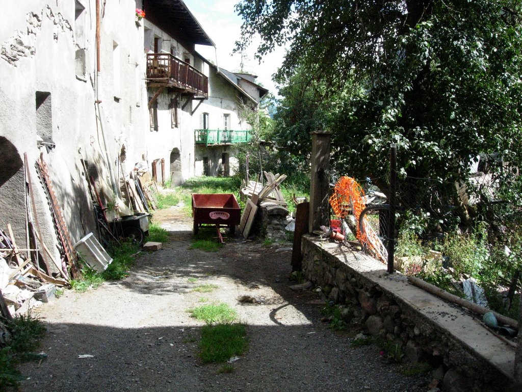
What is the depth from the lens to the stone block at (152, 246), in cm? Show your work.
Edges: (143, 246), (162, 246)
Actual span parallel to the image plane ~ 42.3 cm
Span in the image = 162 - 143 = 19 px
Focal length ~ 470 px
Distance = focal length * actual span / span in the image = 470 * 42.3 / 19 = 1046.4 cm
